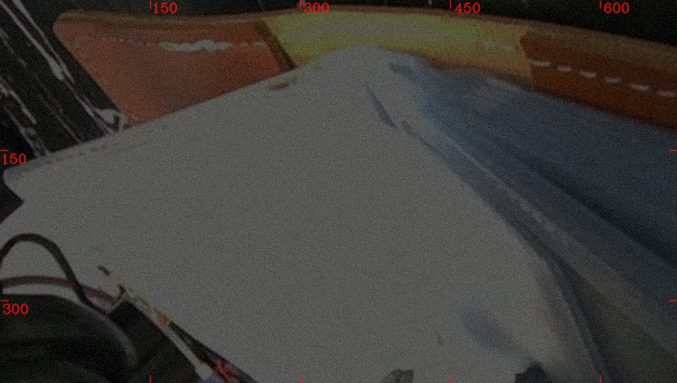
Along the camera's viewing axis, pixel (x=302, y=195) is 12.7 cm out.
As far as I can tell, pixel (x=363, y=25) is 10.2 cm from the camera.
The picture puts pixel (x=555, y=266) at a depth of 8.0 cm.
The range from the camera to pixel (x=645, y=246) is 6.9 cm.
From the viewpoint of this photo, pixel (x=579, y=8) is 7.7 cm away.
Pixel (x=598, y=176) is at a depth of 7.2 cm.
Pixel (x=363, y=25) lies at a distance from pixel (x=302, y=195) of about 3.3 cm.
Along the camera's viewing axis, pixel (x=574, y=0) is 7.7 cm out.
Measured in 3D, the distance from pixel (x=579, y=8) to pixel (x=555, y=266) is 2.5 cm.
